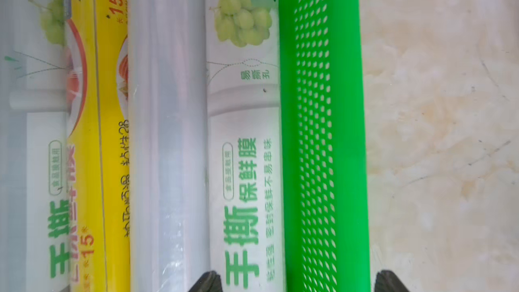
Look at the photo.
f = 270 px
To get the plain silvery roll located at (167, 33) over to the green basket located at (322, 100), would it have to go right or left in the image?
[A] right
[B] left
A
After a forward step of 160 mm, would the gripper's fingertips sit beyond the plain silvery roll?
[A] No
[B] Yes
B
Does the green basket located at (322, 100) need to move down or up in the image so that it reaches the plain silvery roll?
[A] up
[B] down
A
